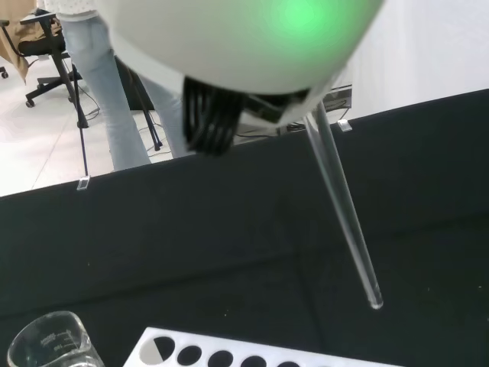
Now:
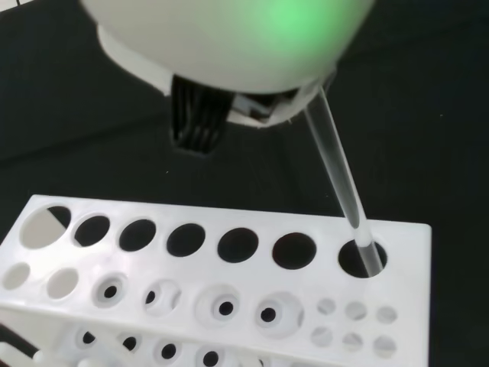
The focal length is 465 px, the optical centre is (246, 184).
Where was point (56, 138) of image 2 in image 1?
[139, 282]
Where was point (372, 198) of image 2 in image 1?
[377, 347]
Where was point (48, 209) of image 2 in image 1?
[154, 339]
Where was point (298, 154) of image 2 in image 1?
[323, 309]
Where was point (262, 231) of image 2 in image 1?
[302, 364]
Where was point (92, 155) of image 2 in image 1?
[168, 298]
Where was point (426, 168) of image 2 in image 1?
[416, 327]
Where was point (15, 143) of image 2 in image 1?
[108, 284]
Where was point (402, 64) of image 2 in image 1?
[399, 246]
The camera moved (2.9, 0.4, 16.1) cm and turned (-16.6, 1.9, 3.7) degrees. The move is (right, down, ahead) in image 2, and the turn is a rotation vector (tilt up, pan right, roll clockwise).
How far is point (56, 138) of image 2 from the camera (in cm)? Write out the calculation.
In image 1: (139, 282)
Lens distortion: small
Without the rotation = (139, 282) rotated by (16.6, -1.9, -3.7) degrees = (127, 153)
Disparity in x = 127 - 56 = 71 px
Pixels from centre = 127 - 246 = -119 px
Depth = (focal length * move right - pixels from centre * move ahead) / disparity = (465 * 2.9 - (-119) * 16.1) / 71 = (1348.5 - (-1915.9)) / 71 = 3264.4 / 71 = 46.0 cm
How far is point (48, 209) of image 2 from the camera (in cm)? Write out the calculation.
In image 1: (154, 339)
Lens distortion: small
Without the rotation = (154, 339) rotated by (16.6, -1.9, -3.7) degrees = (149, 205)
Disparity in x = 149 - 48 = 101 px
Pixels from centre = 149 - 246 = -97 px
Depth = (focal length * move right - pixels from centre * move ahead) / disparity = (465 * 2.9 - (-97) * 16.1) / 101 = (1348.5 - (-1561.7)) / 101 = 2910.2 / 101 = 28.8 cm
